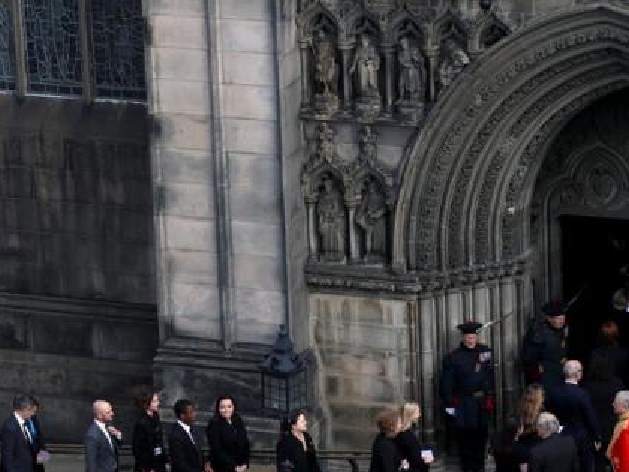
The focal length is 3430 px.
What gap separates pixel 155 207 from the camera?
33.1 meters

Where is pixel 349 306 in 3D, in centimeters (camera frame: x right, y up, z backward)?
(34, -68, -3334)

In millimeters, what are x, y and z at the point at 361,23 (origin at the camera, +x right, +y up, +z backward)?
(446, 2011, -32396)

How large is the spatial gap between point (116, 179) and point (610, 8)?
594 centimetres

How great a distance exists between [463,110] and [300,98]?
1.64 meters

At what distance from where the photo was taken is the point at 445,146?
32.6 metres

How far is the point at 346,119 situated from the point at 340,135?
19cm

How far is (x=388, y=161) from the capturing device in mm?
32798

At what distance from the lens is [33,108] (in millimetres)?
34903

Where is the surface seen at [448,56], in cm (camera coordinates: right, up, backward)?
(126, 169, -3217)

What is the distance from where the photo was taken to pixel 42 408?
35381 millimetres

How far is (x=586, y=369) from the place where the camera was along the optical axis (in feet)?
109

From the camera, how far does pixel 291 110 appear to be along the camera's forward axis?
32.6 meters

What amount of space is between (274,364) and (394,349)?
2.26 m

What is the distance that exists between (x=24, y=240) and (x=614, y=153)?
20.3 feet

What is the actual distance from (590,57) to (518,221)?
236cm

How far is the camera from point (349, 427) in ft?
110

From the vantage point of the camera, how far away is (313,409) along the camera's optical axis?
33616mm
